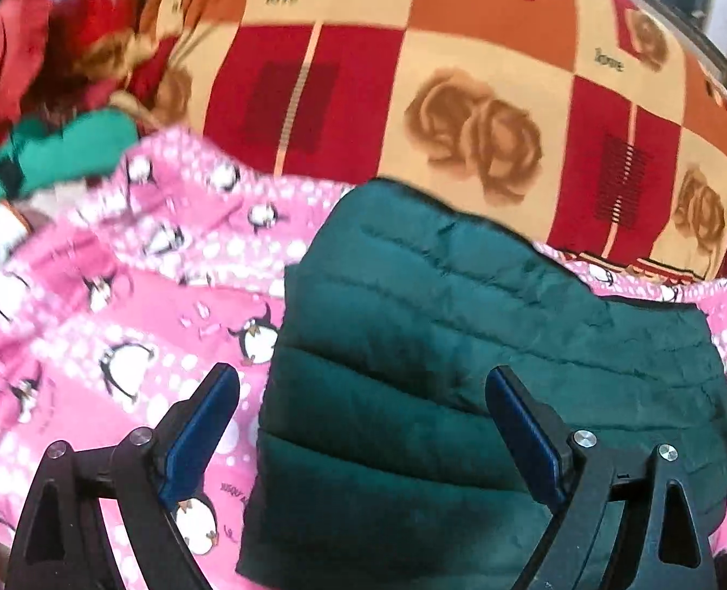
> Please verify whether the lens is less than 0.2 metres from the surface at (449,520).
yes
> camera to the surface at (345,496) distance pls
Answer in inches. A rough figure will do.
5
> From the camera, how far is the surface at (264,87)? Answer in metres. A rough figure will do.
0.40
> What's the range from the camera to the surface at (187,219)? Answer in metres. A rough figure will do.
0.33
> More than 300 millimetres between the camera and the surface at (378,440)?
no
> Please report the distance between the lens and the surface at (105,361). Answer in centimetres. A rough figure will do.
21
